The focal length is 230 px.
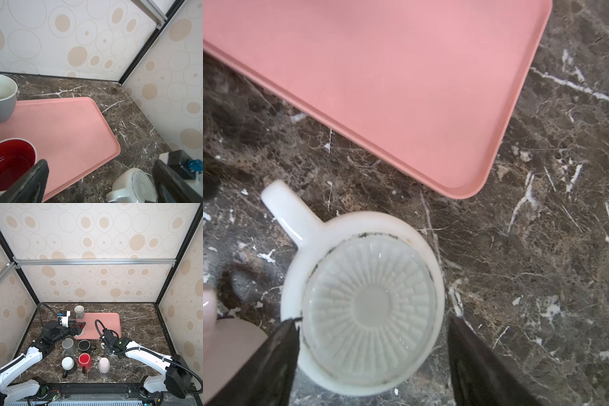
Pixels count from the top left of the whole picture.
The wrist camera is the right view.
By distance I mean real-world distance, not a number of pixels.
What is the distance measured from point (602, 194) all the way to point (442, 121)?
0.730ft

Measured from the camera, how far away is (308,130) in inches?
7.53

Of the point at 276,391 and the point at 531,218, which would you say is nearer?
the point at 276,391

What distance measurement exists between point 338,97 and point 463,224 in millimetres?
167

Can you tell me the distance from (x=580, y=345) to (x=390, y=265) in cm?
28.5

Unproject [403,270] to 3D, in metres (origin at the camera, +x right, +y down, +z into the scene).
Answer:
(-0.002, 0.034, 0.124)

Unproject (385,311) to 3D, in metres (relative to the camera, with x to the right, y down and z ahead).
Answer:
(-0.011, 0.054, 0.121)

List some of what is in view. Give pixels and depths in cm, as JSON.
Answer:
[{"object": "pink mug", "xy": [216, 344], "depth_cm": 13.8}, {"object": "white mug", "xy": [368, 305], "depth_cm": 11.8}, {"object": "pink tray", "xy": [364, 70], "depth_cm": 21.0}, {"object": "marble table", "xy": [575, 246], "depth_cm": 29.3}]

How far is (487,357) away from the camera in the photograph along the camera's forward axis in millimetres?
72

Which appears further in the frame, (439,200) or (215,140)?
(439,200)

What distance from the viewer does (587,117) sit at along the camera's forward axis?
312mm

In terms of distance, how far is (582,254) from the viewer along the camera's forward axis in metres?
0.296

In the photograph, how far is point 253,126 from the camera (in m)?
0.175

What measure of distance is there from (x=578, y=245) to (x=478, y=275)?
13.5 cm

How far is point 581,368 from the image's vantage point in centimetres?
28.6

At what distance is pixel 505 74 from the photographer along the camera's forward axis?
26.6 cm

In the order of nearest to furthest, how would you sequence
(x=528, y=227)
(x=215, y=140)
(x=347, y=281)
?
(x=347, y=281), (x=215, y=140), (x=528, y=227)

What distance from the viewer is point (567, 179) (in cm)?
29.5
